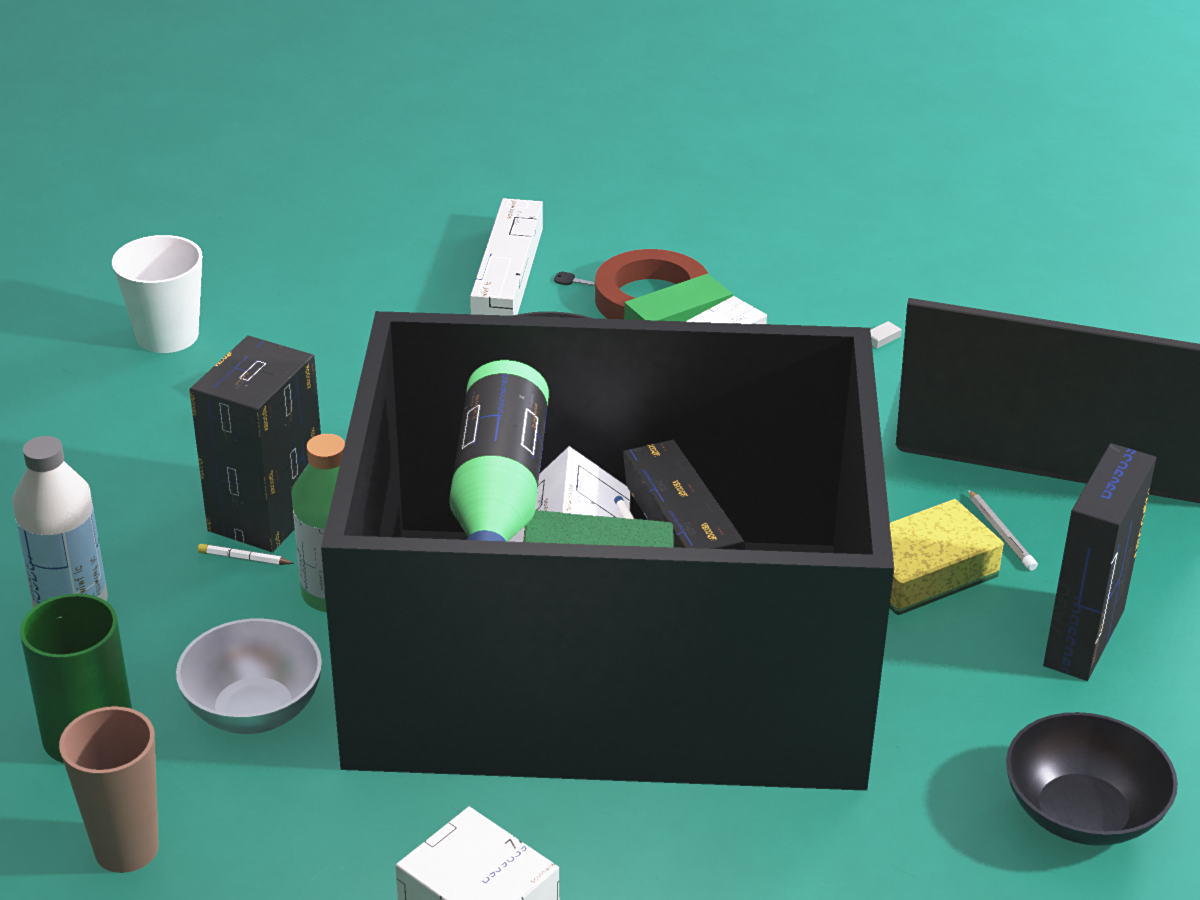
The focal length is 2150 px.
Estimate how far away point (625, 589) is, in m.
1.518
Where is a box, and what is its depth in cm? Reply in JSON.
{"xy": [254, 439], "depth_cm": 177.3}
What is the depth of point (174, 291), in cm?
203.3
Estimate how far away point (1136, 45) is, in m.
2.629
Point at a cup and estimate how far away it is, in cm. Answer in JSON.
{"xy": [118, 791], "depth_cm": 149.7}
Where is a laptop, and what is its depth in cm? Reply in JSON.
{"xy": [1047, 395], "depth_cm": 185.9}
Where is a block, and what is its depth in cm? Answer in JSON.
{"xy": [884, 334], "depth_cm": 210.1}
